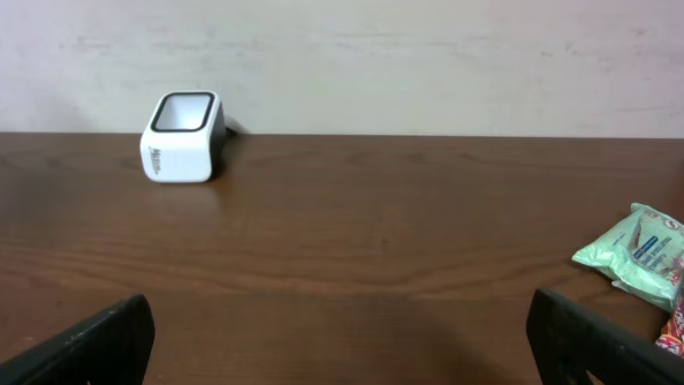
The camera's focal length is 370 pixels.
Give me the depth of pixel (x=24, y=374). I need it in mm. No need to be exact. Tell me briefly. 59 mm.
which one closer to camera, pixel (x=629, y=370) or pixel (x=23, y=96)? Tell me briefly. Going with pixel (x=629, y=370).
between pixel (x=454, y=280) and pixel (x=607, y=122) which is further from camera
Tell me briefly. Probably pixel (x=607, y=122).
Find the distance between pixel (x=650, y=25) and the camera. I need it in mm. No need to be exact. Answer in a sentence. It's 510 mm away.
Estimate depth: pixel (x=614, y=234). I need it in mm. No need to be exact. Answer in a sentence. I'd say 342 mm.
